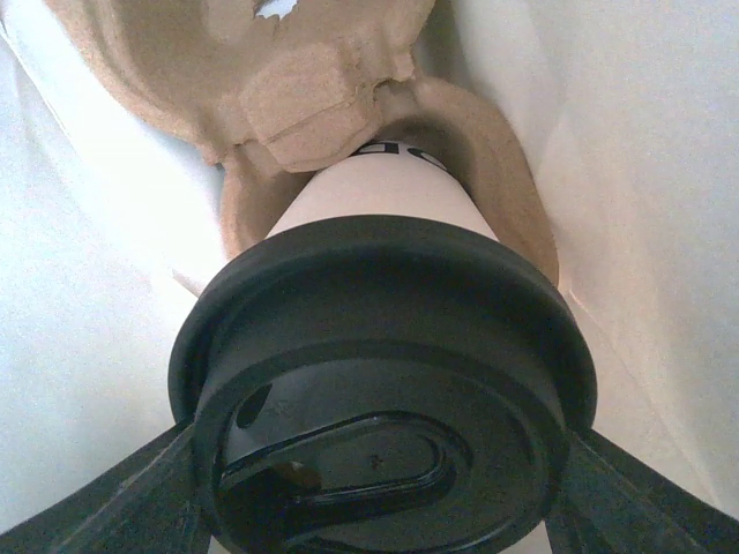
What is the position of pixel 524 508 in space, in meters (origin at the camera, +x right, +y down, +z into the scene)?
(0.031, 0.045, 0.087)

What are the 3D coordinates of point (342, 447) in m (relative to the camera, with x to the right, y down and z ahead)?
(-0.004, 0.032, 0.085)

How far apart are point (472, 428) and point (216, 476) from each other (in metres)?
0.046

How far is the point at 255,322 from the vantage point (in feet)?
0.251

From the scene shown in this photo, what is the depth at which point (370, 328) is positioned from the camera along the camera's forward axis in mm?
67

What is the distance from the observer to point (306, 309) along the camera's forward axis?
0.238ft

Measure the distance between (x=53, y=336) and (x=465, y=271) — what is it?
13.3 centimetres

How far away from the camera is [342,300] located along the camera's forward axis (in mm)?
72

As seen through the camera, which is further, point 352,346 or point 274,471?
point 274,471

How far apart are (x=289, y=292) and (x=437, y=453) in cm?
4.1

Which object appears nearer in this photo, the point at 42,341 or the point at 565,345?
the point at 565,345

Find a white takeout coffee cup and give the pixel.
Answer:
(381,202)

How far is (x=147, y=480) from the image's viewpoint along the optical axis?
0.212 feet

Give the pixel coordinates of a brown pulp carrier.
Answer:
[265,69]

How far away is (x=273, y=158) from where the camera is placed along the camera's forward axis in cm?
17.9

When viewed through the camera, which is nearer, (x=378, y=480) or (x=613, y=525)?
(x=613, y=525)

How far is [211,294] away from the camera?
0.265 feet

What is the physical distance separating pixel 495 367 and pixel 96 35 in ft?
0.513

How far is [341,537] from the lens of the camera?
0.093 meters
